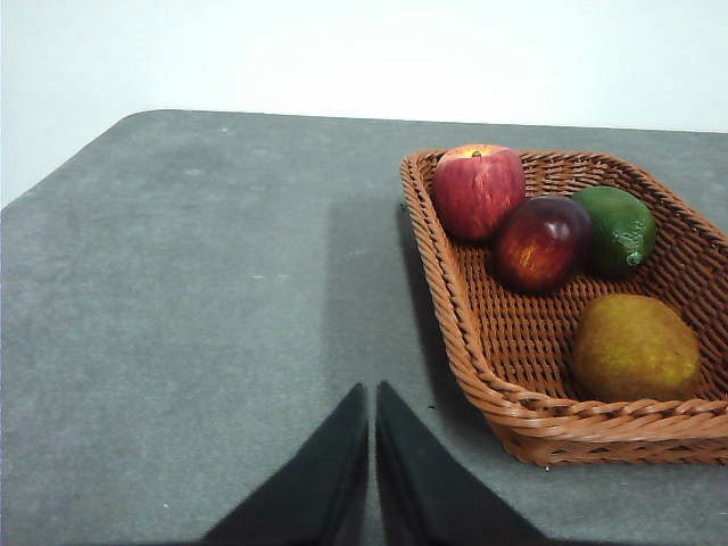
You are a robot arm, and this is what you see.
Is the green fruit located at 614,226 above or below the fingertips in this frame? Above
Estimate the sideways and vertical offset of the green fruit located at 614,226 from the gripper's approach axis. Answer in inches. Right 6.3 inches, down 0.8 inches
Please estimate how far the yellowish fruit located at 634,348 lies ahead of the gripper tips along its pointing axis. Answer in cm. 11.0 centimetres
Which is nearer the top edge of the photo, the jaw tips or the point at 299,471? The jaw tips
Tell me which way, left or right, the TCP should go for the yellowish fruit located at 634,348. Right
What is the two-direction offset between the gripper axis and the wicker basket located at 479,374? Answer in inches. Right 1.7 inches, down 1.6 inches
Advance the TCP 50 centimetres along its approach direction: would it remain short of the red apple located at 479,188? No
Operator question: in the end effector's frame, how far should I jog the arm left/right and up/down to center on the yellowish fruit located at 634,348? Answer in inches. Right 4.8 inches, down 1.8 inches
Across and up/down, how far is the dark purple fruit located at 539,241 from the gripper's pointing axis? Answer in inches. Right 4.0 inches, down 0.9 inches
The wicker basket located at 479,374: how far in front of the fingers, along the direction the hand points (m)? 0.076 metres
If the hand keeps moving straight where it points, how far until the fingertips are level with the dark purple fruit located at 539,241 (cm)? 20.2 centimetres
